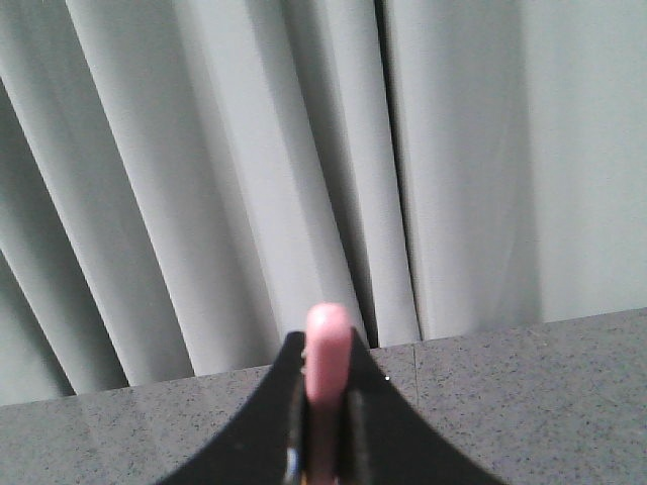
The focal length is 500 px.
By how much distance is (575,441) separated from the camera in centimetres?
32.5

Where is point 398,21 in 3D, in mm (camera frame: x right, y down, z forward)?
(63, -167, 399)

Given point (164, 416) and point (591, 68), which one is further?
point (164, 416)

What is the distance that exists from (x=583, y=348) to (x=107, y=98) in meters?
0.453

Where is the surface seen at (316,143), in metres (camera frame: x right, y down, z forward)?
(-0.003, -0.081, 0.465)

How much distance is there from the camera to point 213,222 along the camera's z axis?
0.502 m

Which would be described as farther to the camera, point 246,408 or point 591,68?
point 591,68

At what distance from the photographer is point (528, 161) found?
45.3 centimetres

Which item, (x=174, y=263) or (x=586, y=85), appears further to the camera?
(x=174, y=263)

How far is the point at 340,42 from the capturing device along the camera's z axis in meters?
0.409

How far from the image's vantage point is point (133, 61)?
43.9cm

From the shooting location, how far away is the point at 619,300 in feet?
1.515

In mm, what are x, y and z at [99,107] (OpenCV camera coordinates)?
(-207, -116, 471)

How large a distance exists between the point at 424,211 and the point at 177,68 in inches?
10.24

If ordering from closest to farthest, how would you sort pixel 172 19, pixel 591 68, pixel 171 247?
pixel 591 68, pixel 172 19, pixel 171 247

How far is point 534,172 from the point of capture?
45.6cm

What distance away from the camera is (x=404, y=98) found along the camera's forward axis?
1.370 feet

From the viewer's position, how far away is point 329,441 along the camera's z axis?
0.294 feet

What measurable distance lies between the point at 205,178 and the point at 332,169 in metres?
0.127

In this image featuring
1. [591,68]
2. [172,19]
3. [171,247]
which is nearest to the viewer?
[591,68]

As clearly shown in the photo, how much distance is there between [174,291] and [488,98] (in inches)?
13.65

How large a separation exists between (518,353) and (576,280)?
10.4cm

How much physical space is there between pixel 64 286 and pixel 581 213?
523 millimetres
